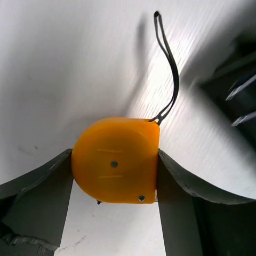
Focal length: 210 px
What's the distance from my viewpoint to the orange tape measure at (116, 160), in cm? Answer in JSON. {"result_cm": 12.9}
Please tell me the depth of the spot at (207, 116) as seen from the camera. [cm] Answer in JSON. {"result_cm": 20.2}
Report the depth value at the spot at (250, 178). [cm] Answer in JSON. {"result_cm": 22.3}
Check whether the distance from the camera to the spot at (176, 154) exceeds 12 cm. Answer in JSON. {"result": true}
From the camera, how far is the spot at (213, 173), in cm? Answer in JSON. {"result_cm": 21.8}
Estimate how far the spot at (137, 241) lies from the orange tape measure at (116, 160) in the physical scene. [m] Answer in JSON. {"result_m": 0.151}
